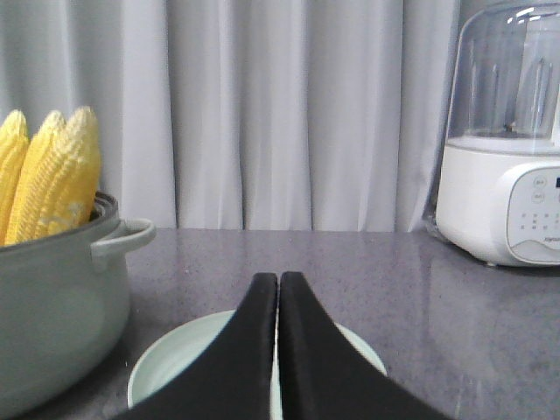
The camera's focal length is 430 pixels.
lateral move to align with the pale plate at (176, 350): 9 cm to the left
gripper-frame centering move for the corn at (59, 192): 17 cm to the left, then 5 cm down
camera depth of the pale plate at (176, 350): 38 cm
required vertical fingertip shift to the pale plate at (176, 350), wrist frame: 19 cm down
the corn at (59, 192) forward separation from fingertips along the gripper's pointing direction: 21 cm
